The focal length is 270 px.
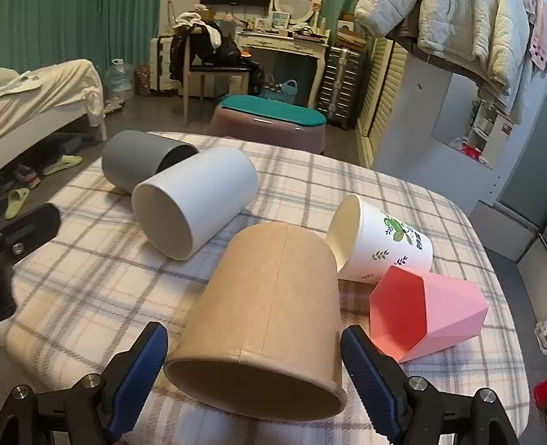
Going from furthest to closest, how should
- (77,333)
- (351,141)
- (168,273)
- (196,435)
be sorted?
(351,141), (168,273), (77,333), (196,435)

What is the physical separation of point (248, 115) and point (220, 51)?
1.18m

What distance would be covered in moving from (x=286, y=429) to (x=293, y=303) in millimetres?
90

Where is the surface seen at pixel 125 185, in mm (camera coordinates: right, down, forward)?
(-149, -41, 246)

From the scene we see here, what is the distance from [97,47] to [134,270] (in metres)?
3.88

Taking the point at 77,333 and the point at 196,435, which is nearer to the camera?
the point at 196,435

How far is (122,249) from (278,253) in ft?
0.52

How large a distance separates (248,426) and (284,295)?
9.0 cm

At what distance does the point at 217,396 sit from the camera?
12.4 centimetres

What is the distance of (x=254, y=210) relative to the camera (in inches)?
11.23

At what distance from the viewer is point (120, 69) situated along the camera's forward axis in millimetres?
2087

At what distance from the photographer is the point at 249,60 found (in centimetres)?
156.3

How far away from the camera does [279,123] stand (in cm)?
68.1

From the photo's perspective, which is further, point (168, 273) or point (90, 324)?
point (168, 273)

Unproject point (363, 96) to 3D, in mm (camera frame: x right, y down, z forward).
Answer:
(781, -1104, 2081)

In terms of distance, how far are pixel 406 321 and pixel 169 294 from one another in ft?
0.56

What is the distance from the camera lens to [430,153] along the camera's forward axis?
1057mm

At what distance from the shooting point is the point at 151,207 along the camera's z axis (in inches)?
7.65

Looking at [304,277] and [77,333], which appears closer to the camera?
[304,277]

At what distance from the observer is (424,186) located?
3.798ft

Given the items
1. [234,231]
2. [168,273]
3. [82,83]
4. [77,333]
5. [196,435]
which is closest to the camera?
[196,435]

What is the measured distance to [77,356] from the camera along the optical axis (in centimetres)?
13.3

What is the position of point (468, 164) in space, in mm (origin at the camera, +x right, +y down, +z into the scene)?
(926, -304, 1027)
